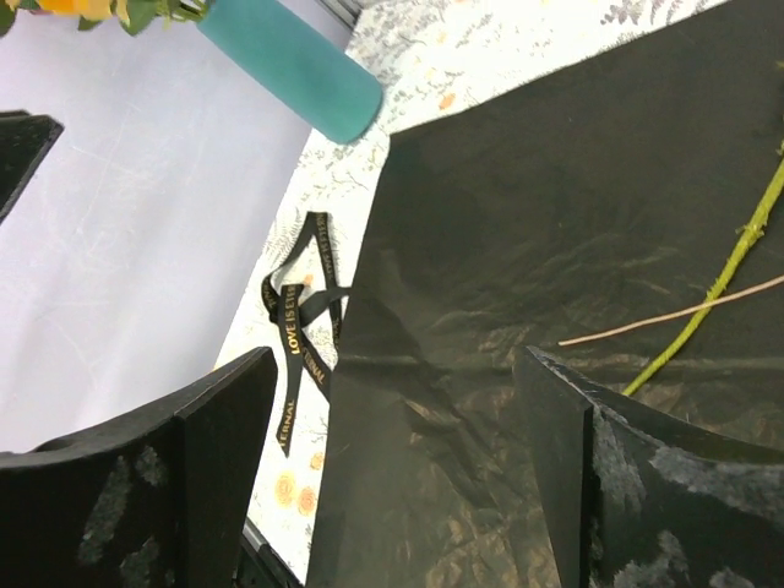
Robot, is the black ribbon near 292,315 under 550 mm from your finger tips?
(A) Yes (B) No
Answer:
A
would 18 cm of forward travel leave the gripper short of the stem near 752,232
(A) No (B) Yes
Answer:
A
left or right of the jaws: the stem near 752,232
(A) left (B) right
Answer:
B
